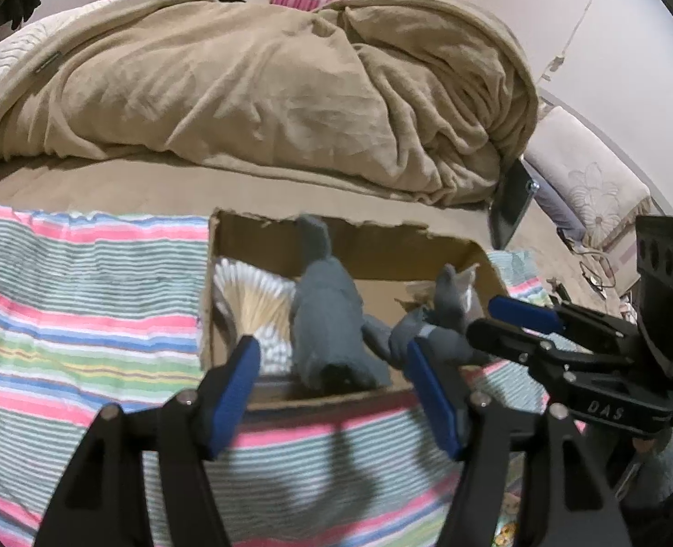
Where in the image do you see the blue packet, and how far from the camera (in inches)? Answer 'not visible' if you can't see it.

not visible

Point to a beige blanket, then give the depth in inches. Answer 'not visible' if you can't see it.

(264, 97), 11.9 inches

